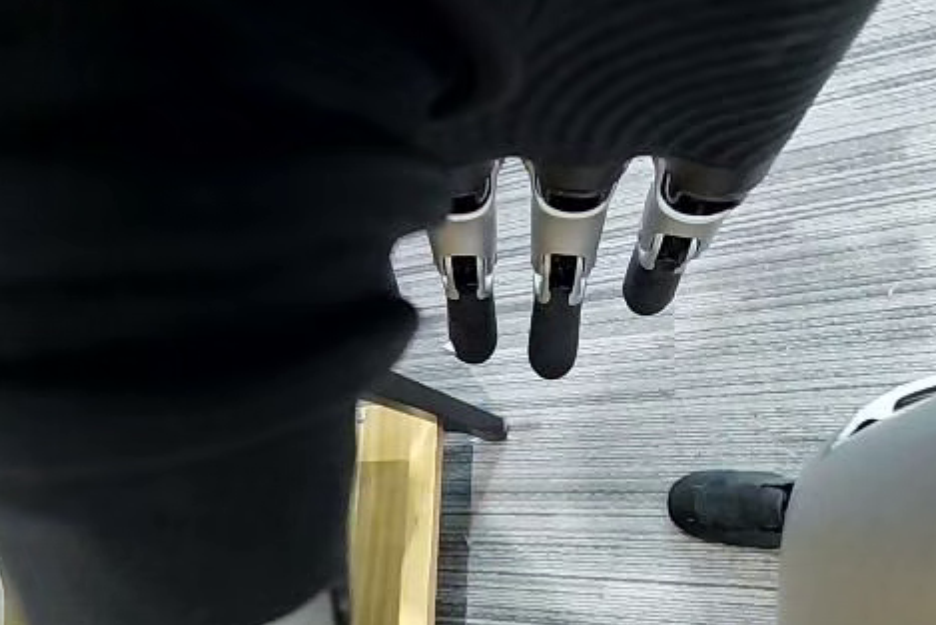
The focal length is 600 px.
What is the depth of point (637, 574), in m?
0.556
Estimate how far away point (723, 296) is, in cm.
56.9
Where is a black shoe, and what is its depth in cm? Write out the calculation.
Location: (715, 506)
Edge pixels: (723, 544), (732, 473)
Apparent span = sqrt((732 - 723)**2 + (544 - 473)**2) = 72 px
Real span ~ 6.2 cm
Distance from the camera = focal length * real span / apparent span = 600 * 6.2 / 72 = 51.7 cm
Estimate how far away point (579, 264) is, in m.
0.141
